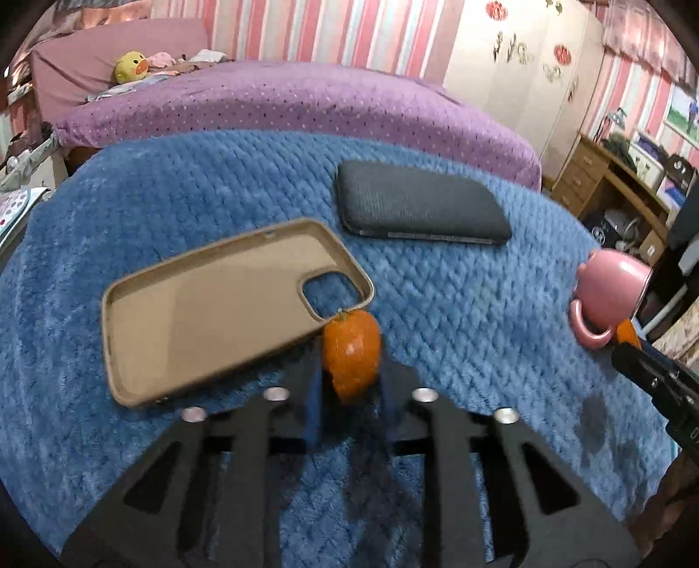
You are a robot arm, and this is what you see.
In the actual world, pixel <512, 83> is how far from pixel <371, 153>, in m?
2.325
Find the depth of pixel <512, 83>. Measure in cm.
146.6
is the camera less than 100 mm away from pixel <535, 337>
nope
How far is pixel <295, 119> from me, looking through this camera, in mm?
670
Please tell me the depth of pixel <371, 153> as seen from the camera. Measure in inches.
9.6
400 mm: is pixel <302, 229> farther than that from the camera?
nope
